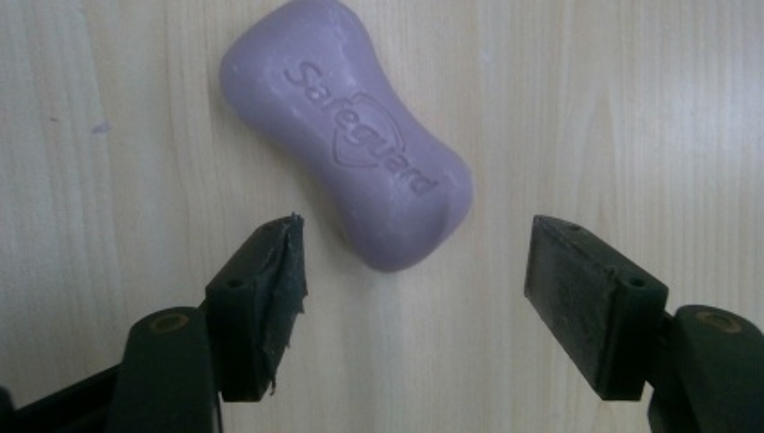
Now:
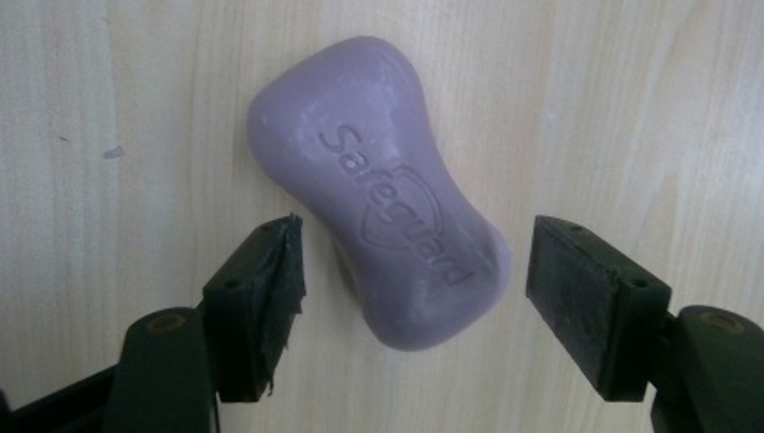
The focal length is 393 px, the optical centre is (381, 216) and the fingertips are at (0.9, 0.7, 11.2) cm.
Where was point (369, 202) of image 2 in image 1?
[336, 127]
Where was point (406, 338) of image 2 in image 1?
[389, 253]
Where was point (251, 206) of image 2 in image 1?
[234, 164]
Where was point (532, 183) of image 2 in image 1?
[481, 116]
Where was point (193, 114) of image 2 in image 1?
[170, 86]
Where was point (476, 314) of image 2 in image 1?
[449, 224]
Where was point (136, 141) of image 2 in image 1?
[120, 115]
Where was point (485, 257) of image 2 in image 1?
[446, 169]
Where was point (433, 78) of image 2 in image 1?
[378, 34]
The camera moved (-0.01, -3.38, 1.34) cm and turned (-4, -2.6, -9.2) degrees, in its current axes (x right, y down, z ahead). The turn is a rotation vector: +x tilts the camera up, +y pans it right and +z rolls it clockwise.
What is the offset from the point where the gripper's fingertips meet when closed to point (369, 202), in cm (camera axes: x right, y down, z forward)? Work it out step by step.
In image 1: (336, 127)
Lens distortion: small
Corrected for the turn = (336, 127) rotated by (4, 2.6, 9.2) degrees = (370, 93)
Parallax in y = 93 - 202 = -109 px
Pixels from centre = 93 - 216 = -123 px
Depth = (focal length · move down - pixels from centre · move ahead) / parallax = (393 · (-3.38) - (-123) · 1.34) / (-109) = (-1328.34 - (-164.82)) / (-109) = -1163.52 / (-109) = 10.7 cm
Right of the camera = (x - centre x) · depth / focal length = (369 - 381) · 10.7 / 393 = -0.3 cm
Down from the camera = (y - centre y) · depth / focal length = (202 - 216) · 10.7 / 393 = -0.4 cm
Offset = (right, down, depth) - fingertips = (-0.3, -0.4, 10.7) - (0.9, 0.7, 11.2) = (-1.2, -1.1, -0.5) cm
Between the fingers? maybe
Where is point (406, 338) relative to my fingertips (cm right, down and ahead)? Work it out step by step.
In image 1: (389, 253)
Lens distortion: small
Corrected for the turn = (389, 253) rotated by (4, 2.6, 9.2) degrees = (403, 228)
Parallax in y = 228 - 338 = -110 px
Pixels from centre = 228 - 216 = 12 px
Depth = (focal length · move down - pixels from centre · move ahead) / parallax = (393 · (-3.38) - 12 · 1.34) / (-110) = (-1328.34 - 16.08) / (-110) = -1344.42 / (-110) = 12.2 cm
Right of the camera = (x - centre x) · depth / focal length = (406 - 381) · 12.2 / 393 = 0.8 cm
Down from the camera = (y - centre y) · depth / focal length = (338 - 216) · 12.2 / 393 = 3.8 cm
Offset = (right, down, depth) - fingertips = (0.8, 3.8, 12.2) - (0.9, 0.7, 11.2) = (-0.1, 3.1, 1.0) cm
Between the fingers? no
